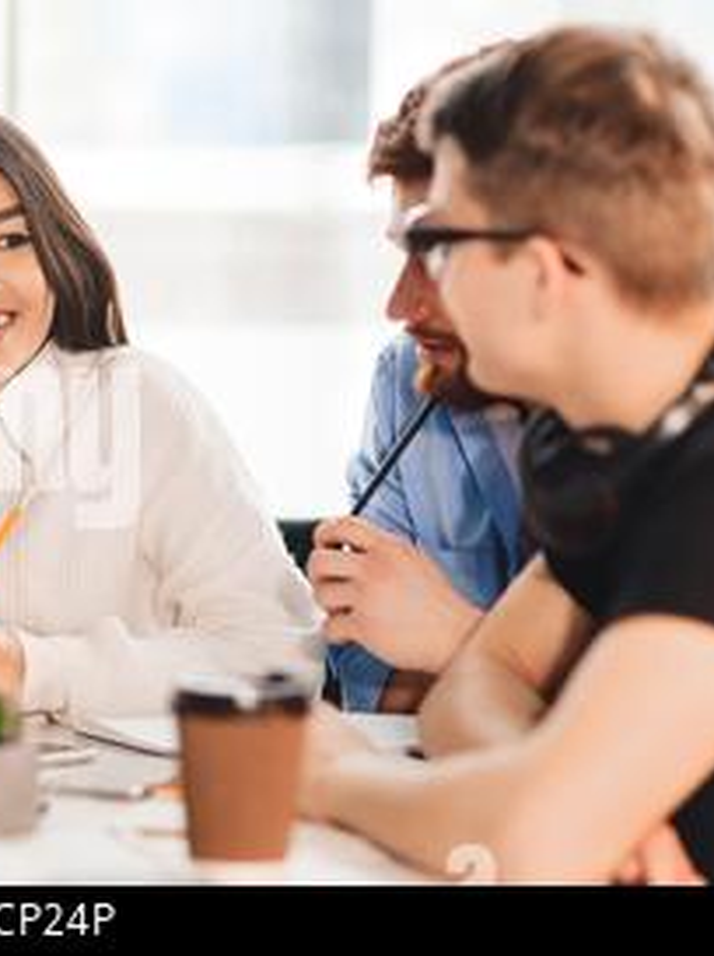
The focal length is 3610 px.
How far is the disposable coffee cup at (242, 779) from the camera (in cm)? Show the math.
Opposite edges: (250, 676), (250, 863)
True span ≈ 13.2 cm
Apparent span = 863 - 676 = 187 px
Distance = focal length × true span / apparent span = 3610 × 13.2 / 187 = 254.8 cm
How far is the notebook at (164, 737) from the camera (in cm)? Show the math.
Opposite edges: (76, 735), (417, 732)
True span ≈ 28.3 cm
Apparent span = √((417 - 76)² + (735 - 732)²) = 341 px
Distance = focal length × true span / apparent span = 3610 × 28.3 / 341 = 299.6 cm
